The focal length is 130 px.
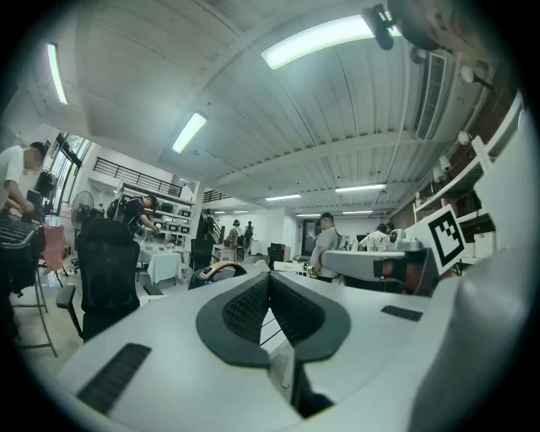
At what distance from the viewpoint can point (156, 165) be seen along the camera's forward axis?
2506 millimetres

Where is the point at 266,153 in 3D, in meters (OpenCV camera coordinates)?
(-0.058, -1.170, 2.427)

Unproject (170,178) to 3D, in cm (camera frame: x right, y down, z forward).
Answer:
(-613.1, -202.9, 659.3)

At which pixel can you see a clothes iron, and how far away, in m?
(211, 273), 0.384 m

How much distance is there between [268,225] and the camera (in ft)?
17.82

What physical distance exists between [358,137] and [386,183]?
4.714 feet

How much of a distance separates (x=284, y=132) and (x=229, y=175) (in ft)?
6.86

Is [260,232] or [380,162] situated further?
[260,232]

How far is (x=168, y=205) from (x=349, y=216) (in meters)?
6.49

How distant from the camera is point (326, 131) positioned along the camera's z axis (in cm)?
169.3

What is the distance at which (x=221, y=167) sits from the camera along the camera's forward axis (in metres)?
3.10

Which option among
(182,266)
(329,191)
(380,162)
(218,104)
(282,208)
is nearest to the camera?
(218,104)

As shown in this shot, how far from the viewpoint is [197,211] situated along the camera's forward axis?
3.37 metres

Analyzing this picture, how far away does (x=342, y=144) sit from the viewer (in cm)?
180.7

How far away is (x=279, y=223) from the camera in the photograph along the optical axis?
17.122 feet

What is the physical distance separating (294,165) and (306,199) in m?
2.27

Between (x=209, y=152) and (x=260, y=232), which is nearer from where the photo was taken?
(x=209, y=152)

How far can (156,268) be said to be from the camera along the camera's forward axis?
4.921 ft
